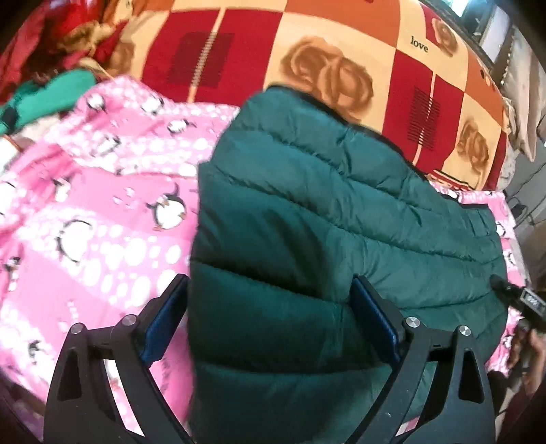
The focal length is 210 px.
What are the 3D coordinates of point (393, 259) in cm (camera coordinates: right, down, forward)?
(7.9, 2.3, 11.7)

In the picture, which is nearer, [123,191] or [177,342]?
[177,342]

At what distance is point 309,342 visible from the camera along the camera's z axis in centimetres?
8.5

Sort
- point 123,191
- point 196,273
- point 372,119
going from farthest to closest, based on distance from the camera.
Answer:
point 372,119, point 123,191, point 196,273

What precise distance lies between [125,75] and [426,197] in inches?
20.38

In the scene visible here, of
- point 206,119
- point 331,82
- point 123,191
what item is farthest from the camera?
point 331,82

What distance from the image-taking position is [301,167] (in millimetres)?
117

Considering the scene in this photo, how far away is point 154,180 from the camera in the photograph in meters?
0.210

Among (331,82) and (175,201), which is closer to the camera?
(175,201)

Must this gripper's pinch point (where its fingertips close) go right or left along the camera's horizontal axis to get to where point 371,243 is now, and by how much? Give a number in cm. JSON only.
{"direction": "right", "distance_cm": 6.2}

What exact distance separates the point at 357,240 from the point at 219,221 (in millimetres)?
78

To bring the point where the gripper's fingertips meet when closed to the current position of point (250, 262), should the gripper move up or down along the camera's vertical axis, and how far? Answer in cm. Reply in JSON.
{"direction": "up", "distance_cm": 1.8}

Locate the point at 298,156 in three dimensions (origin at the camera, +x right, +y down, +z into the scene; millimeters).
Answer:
(16, -39, 119)

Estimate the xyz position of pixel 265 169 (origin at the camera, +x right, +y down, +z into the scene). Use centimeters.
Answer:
(-0.3, -2.9, 11.1)

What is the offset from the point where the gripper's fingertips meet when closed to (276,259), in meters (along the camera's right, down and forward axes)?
(0.003, -0.019, -0.036)

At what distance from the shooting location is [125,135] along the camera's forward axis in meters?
0.239

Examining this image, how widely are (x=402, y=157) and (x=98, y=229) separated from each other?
0.292m

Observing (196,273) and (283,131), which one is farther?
(283,131)

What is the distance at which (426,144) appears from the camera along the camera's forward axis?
38.4 cm

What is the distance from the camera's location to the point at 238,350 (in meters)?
0.078

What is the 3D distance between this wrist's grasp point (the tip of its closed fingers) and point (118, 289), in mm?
126

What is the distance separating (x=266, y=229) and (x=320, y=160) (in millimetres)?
59

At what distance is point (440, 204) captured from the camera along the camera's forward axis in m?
0.158

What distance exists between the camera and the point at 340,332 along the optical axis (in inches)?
3.60

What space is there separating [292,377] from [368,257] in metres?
0.079

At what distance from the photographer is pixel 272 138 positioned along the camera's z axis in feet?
0.389

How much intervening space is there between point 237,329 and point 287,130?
113 millimetres
